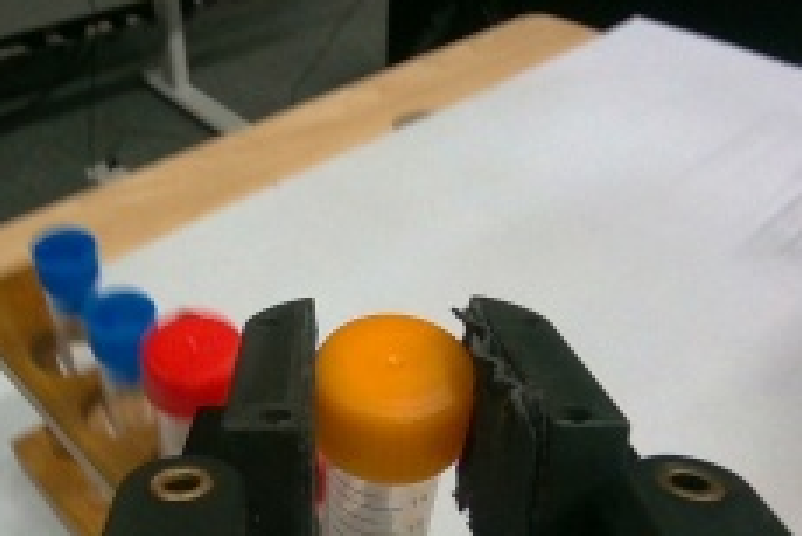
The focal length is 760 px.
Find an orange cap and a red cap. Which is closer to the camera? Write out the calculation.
Orange cap: pixel (393, 366), depth ≈ 9.6 cm
Red cap: pixel (190, 348), depth ≈ 15.0 cm
Compare the depths: 9.6 < 15.0
Closer: orange cap
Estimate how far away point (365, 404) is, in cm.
9.1
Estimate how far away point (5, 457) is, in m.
0.295
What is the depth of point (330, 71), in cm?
198.9
